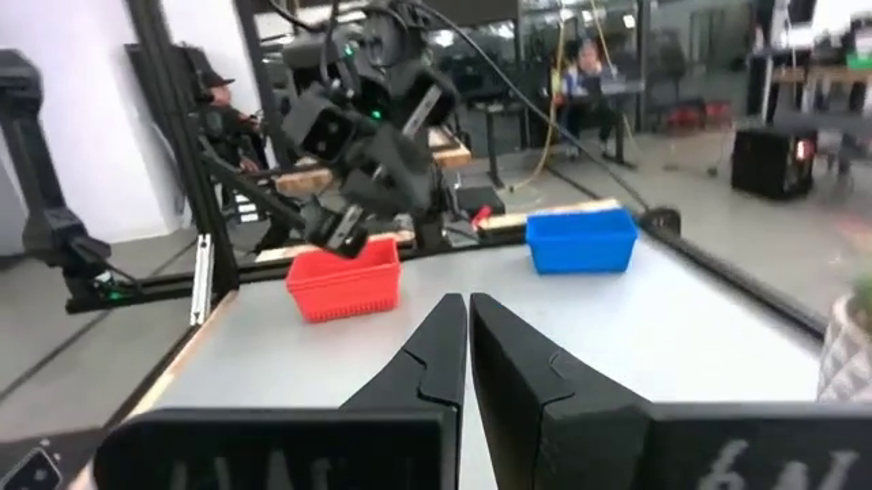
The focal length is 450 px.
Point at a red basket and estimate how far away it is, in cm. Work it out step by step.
Location: (344, 278)
Endpoints: (289, 292), (401, 270)
Span in pixels = sqrt((401 - 289)**2 + (292 - 270)**2) = 114 px
Actual span ~ 14.8 cm
Depth = focal length * actual span / span in pixels = 450 * 14.8 / 114 = 58.4 cm
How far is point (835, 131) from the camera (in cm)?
264.2
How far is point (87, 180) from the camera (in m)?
3.184
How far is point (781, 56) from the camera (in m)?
3.081
